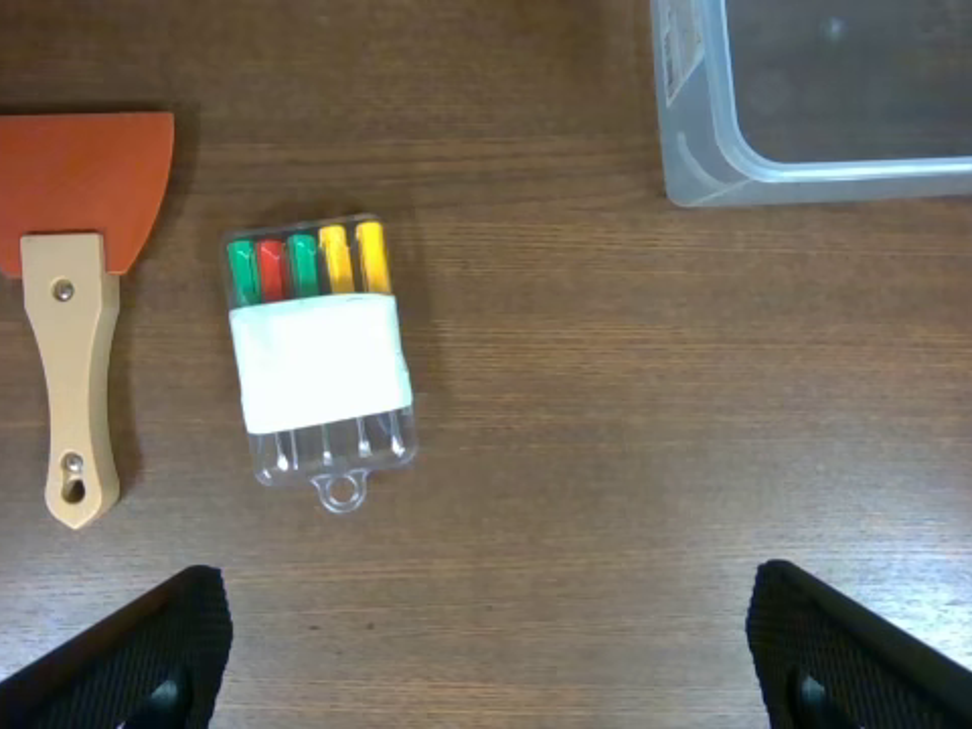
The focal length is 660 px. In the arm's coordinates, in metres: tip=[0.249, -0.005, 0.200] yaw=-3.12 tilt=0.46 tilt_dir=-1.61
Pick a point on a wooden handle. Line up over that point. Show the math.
Wooden handle: pixel (65, 284)
Where the gripper would land: (478, 440)
Offset right in the picture ≈ -0.181 m
Offset up in the picture ≈ 0.069 m
Picture right, in the arm's axes = (cos(yaw), sin(yaw)) = (cos(-3.12), sin(-3.12)) = (-1.000, -0.022)
Picture up, in the arm's axes = (-sin(yaw), cos(yaw)) = (0.022, -1.000)
Move = offset right * picture right + offset up * picture up = -0.181 * (-1.000, -0.022) + 0.069 * (0.022, -1.000) = (0.183, -0.065) m
Target = tip + move = (0.249, -0.005) + (0.183, -0.065) = (0.432, -0.070) m
Length of the move = sqrt(0.183^2 + (-0.065)^2) = 0.194 m
Lined up already (within 0.02 m)? 0.194 >= 0.02, so no
